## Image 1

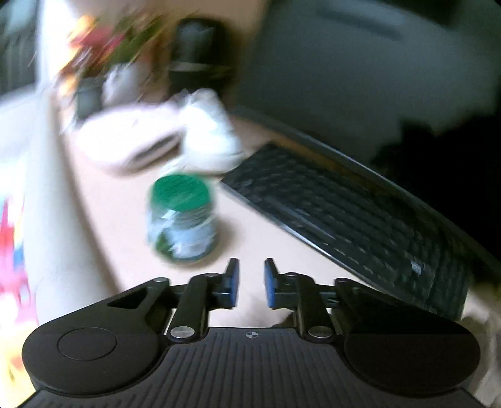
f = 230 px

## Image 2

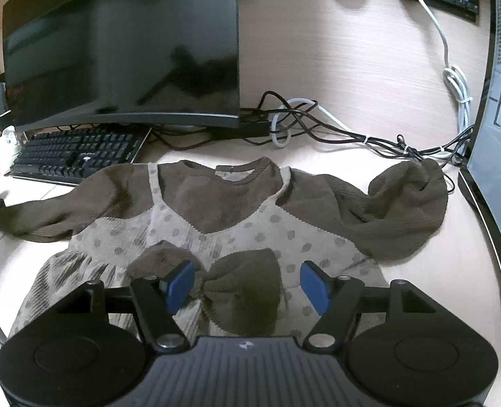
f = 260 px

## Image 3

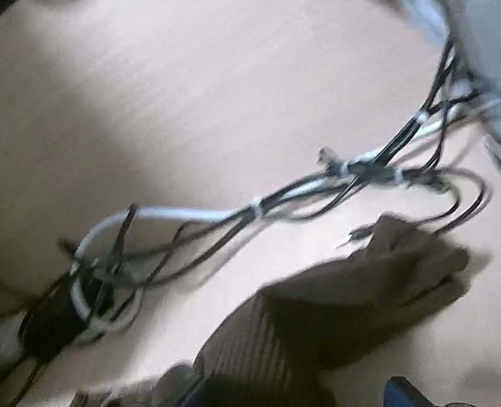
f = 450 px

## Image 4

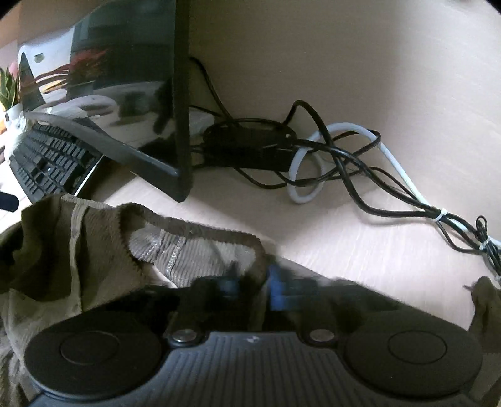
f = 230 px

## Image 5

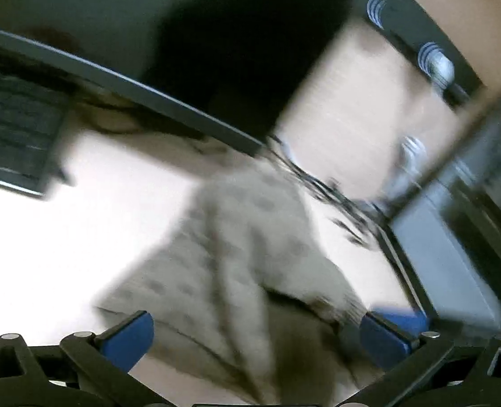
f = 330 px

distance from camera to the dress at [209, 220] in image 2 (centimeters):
27.8
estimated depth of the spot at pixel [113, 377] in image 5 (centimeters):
6.9
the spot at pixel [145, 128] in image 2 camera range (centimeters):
42.9
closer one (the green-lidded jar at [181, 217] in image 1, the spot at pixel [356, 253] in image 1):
green-lidded jar at [181, 217] in image 1
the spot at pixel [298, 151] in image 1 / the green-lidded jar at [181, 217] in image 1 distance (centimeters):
28.6
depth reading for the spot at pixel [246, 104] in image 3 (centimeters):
38.0
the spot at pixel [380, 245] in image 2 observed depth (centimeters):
22.8
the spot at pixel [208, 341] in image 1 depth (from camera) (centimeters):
6.1
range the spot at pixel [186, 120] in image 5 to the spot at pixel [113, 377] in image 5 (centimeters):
28.1
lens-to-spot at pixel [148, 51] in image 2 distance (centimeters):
28.9
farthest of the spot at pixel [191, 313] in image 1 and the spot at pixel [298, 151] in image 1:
spot at pixel [298, 151] in image 1
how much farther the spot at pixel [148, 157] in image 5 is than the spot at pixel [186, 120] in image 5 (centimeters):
8.5
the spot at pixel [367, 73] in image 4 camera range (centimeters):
20.1
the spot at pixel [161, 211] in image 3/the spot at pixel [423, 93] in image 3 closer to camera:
spot at pixel [423, 93] in image 3
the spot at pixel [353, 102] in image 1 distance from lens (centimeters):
31.7
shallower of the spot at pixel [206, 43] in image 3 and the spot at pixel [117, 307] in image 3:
spot at pixel [206, 43] in image 3
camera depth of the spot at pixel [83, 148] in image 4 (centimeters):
22.8
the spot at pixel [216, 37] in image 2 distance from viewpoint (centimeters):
25.6
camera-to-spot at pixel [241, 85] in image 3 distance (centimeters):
37.2
